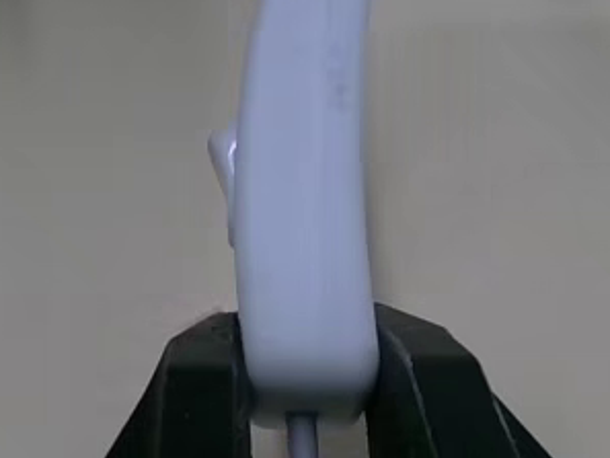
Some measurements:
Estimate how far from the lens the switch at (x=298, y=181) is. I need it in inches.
I'd say 3.5 in.
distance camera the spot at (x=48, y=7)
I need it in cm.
About 17.2 cm.
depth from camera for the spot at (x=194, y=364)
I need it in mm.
That's 76 mm.
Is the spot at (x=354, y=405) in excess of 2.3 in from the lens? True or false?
true
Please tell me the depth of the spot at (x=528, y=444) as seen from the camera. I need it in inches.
Depth: 2.8 in.
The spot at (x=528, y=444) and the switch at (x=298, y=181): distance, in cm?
roughly 3.6 cm
